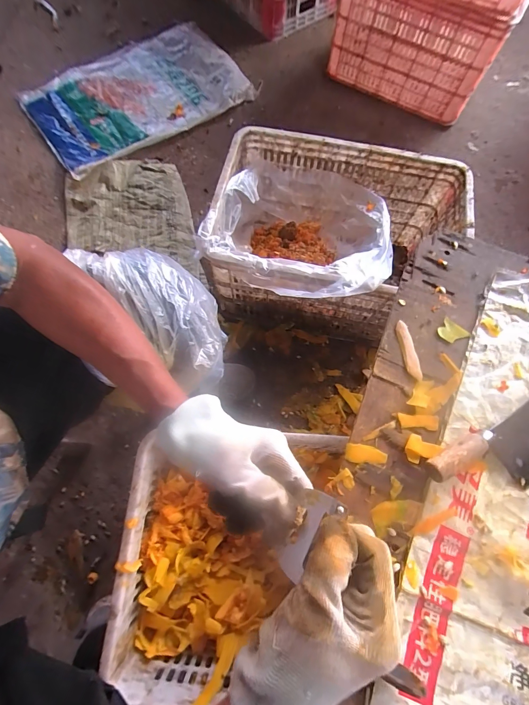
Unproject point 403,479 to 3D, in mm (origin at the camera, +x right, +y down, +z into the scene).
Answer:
(183, 168, 421)

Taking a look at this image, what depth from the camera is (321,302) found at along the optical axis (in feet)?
2.325

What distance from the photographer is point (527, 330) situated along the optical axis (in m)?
0.478

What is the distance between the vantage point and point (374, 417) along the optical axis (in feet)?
1.457

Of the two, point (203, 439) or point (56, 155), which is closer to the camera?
point (203, 439)

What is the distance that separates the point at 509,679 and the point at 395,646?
0.336m

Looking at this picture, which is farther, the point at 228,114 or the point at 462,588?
the point at 228,114

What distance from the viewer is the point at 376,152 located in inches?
27.86

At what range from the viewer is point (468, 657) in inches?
14.22

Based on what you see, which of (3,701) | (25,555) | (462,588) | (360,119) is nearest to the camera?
(3,701)

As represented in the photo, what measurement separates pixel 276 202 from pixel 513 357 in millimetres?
668

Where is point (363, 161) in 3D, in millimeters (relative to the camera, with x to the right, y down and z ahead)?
(227, -437, 729)

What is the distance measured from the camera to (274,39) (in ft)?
3.729

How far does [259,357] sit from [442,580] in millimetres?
575

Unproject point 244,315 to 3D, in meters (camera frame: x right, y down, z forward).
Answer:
(-0.053, -0.099, 0.865)

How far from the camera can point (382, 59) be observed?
104.6cm

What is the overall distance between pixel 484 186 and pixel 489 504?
1.052 m

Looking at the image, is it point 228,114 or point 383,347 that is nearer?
point 383,347

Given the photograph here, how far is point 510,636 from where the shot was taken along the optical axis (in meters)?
0.369

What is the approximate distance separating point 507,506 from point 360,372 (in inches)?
17.41

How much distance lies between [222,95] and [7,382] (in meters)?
1.154

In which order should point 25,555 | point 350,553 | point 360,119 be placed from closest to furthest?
1. point 350,553
2. point 25,555
3. point 360,119

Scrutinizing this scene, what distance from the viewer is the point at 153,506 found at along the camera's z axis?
0.533 metres
